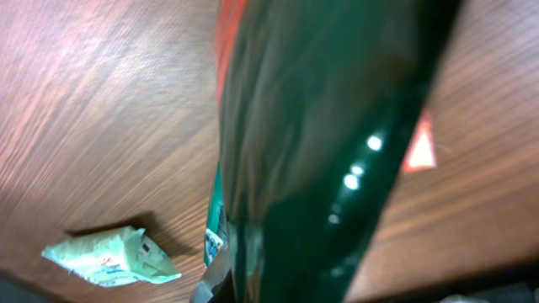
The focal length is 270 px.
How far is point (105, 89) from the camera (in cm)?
18.3
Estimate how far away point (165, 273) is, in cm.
26.7
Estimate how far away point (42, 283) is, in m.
0.37
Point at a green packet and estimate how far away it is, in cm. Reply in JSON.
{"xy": [114, 257], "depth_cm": 24.1}
